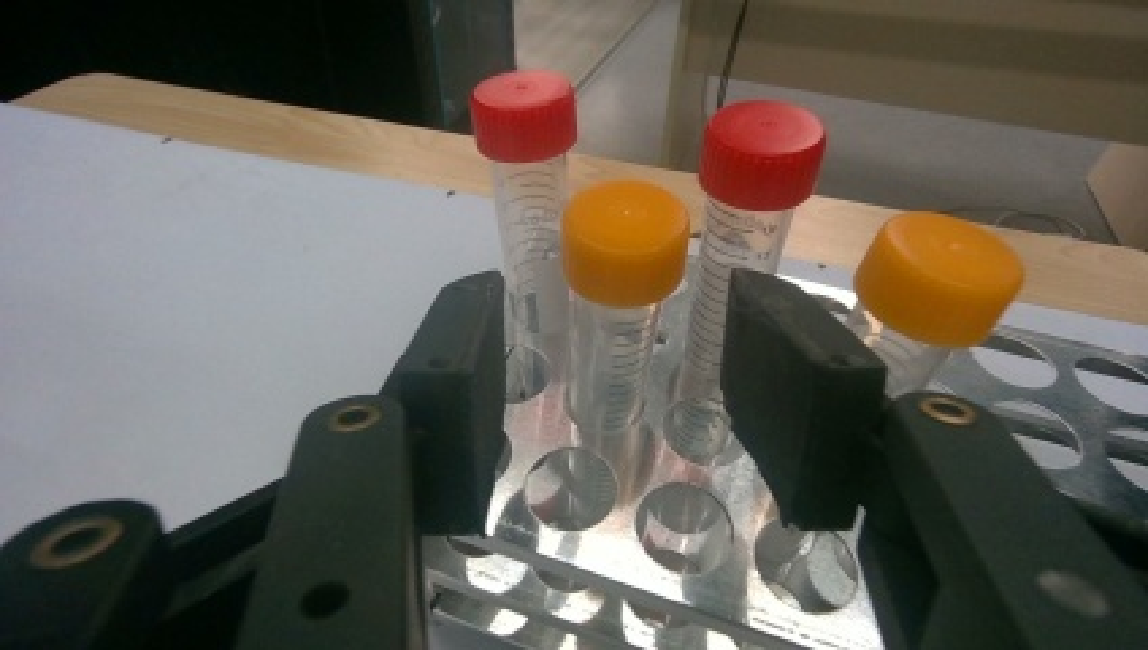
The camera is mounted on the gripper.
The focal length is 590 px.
<question>Pulling the orange-capped tube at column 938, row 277 to centre it in the picture: is the leading edge its right or left side?</question>
<answer>Left.</answer>
<question>If the camera had to face the orange-capped tube squarely, which way would it rotate, right or left?</question>
<answer>Right.</answer>
